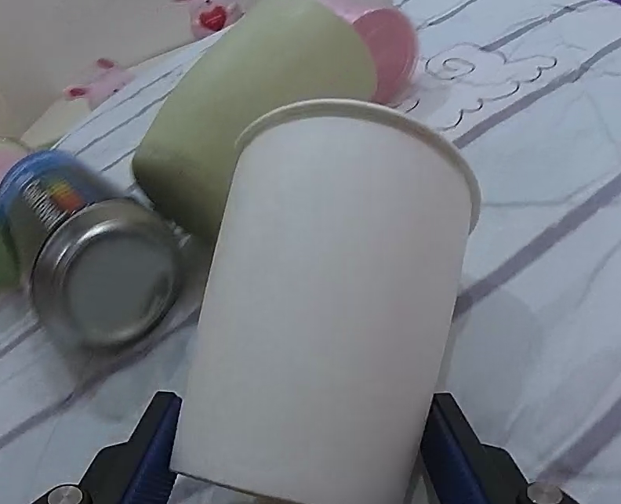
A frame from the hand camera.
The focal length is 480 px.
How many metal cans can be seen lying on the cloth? There is one metal can.
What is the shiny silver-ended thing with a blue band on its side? It looks like a metal can lying on its side.
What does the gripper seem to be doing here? It seems to be picking up or holding a cup between its two fingers.
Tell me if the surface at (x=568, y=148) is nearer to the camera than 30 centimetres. Yes.
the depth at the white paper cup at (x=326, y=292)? It's about 9.3 centimetres away.
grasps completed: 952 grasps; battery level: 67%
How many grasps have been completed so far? 952 grasps
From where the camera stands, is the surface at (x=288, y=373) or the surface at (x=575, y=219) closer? It looks like the surface at (x=288, y=373) is nearer.
